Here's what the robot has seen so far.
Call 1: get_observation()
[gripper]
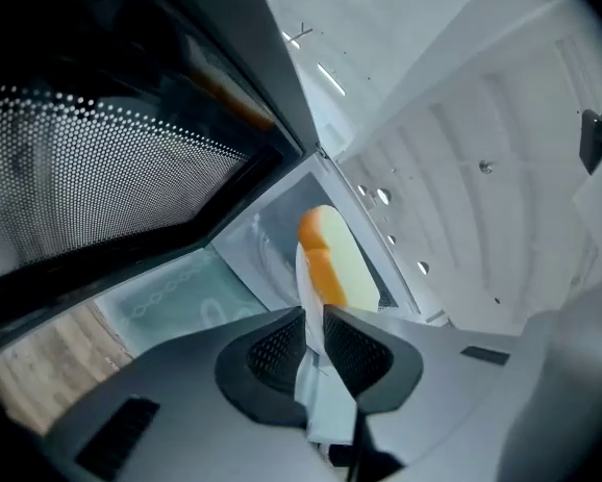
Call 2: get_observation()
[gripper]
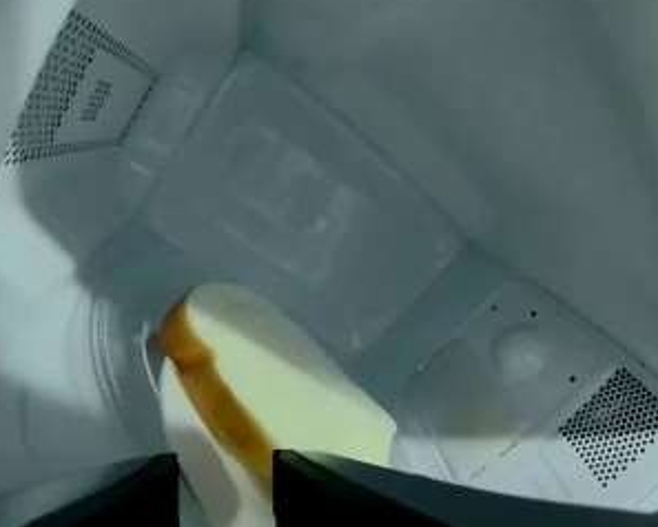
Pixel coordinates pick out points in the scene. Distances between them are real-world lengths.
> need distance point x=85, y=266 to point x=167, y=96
131 millimeters
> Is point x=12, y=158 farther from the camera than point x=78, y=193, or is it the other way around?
point x=78, y=193
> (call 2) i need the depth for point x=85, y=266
141 millimeters
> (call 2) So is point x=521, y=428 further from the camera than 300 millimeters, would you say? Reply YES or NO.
NO
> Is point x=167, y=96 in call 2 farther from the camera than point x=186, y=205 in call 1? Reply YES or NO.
YES
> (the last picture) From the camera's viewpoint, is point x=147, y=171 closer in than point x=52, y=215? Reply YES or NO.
NO
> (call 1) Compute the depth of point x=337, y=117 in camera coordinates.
3494 millimeters
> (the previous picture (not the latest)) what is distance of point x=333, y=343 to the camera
89 millimeters
